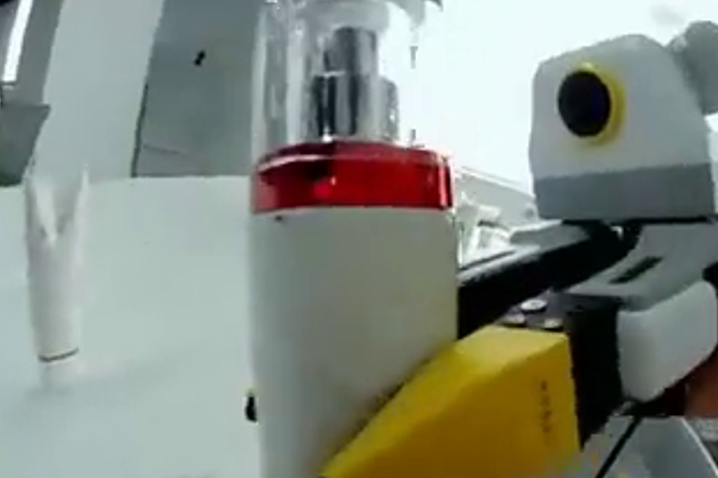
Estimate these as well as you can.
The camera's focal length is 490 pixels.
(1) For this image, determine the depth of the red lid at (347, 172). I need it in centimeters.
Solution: 8.1cm.
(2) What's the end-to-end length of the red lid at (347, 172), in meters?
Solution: 0.037m.
